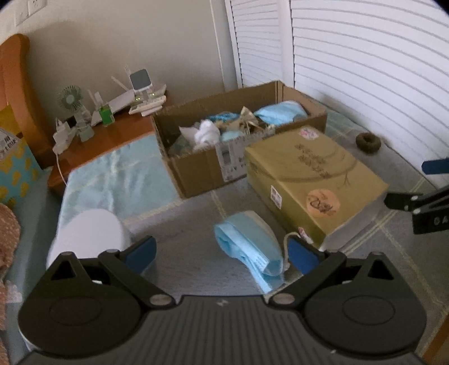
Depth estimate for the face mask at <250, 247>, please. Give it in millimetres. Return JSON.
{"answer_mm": 162}
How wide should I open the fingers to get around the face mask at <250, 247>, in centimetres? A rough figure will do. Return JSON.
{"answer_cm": 4}
